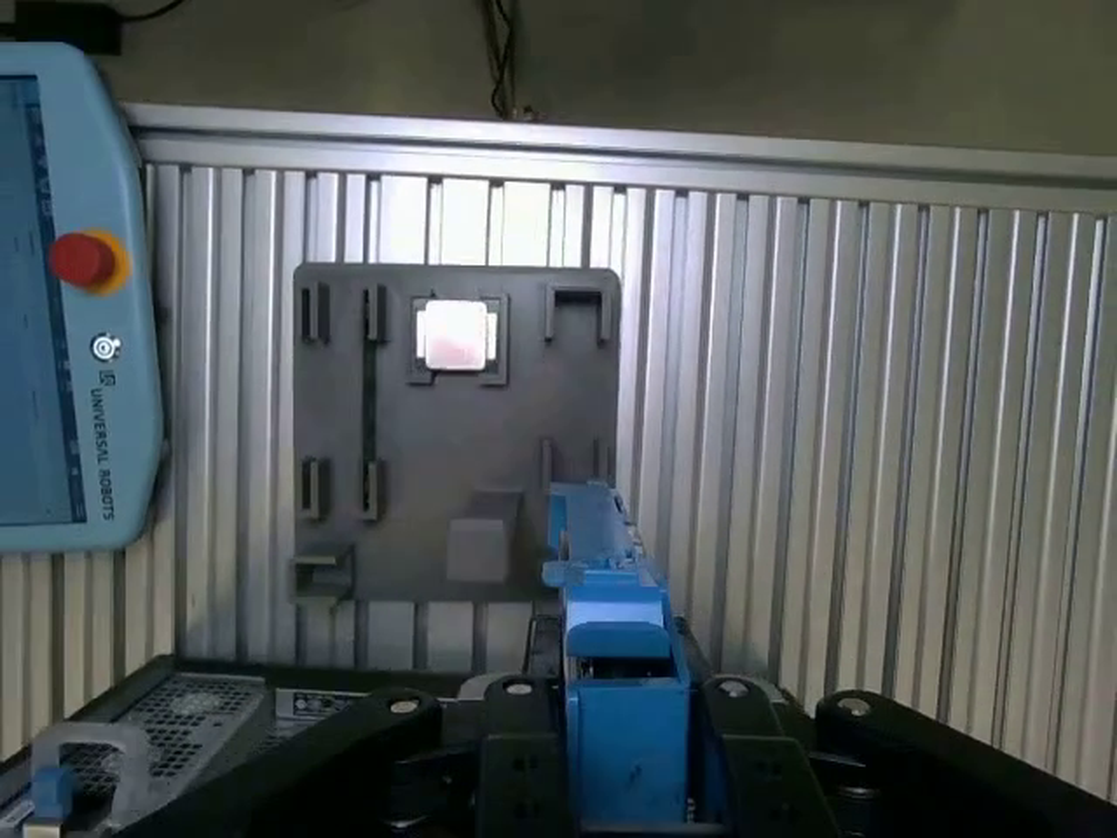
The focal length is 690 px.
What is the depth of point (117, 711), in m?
0.38
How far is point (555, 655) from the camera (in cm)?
12.9
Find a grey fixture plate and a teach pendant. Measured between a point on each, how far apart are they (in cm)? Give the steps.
Grey fixture plate: at (376, 508), depth: about 42.1 cm
Teach pendant: at (63, 295), depth: about 39.7 cm
Difference across the image: about 21.8 cm
Depth difference = 42.1 - 39.7 = 2.4 cm
Distance = sqrt(difference across the image^2 + depth difference^2) = sqrt(21.8^2 + 2.4^2) = 21.9 cm
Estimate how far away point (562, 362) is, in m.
0.44
